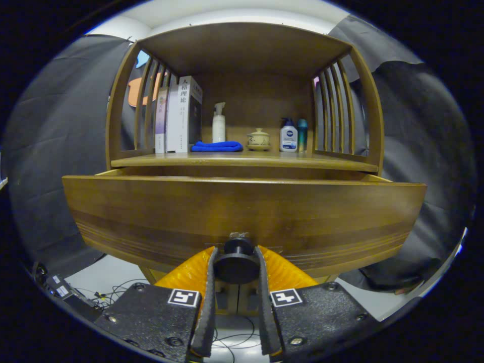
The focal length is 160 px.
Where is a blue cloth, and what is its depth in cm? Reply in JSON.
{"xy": [228, 145], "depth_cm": 44.3}
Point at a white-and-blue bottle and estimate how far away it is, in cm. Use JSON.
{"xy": [289, 131], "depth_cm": 52.9}
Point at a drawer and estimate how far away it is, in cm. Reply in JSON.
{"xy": [331, 217], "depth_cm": 13.3}
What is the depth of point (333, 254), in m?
0.143
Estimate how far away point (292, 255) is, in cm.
14.3
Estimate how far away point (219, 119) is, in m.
0.519
